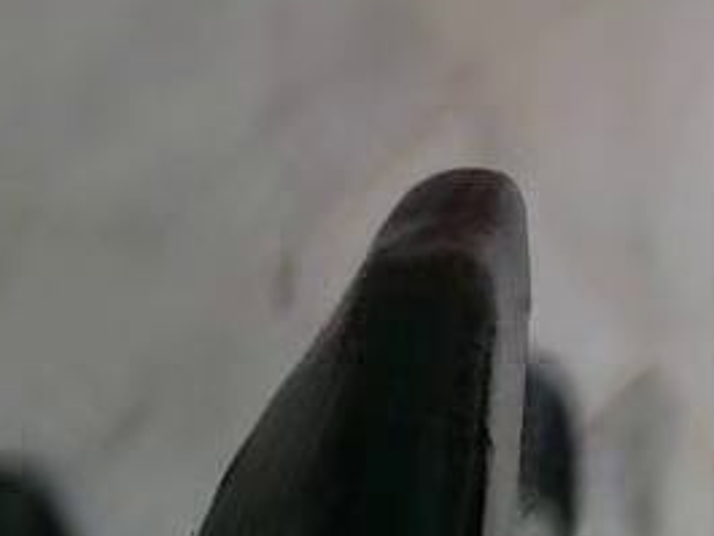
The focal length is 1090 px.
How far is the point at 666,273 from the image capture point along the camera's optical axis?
62.9cm

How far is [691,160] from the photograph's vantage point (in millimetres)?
635

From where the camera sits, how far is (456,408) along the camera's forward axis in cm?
6.4

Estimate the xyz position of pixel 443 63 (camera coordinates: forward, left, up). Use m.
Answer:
(0.695, -0.056, 0.131)

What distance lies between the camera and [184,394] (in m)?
0.72

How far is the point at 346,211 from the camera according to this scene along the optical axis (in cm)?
69.7

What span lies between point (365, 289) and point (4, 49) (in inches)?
31.11

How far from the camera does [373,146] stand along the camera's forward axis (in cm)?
69.9

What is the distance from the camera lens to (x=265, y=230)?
28.19 inches

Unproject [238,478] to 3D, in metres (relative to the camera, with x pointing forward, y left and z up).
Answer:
(0.068, 0.007, -0.012)

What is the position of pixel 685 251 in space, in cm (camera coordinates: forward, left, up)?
(62.7, -19.4, 0.8)

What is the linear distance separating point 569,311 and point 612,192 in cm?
7.6

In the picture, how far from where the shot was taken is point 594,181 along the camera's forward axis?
648 mm

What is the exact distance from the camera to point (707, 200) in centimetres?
62.8

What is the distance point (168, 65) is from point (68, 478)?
27.2 centimetres

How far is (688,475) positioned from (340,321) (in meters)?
0.59
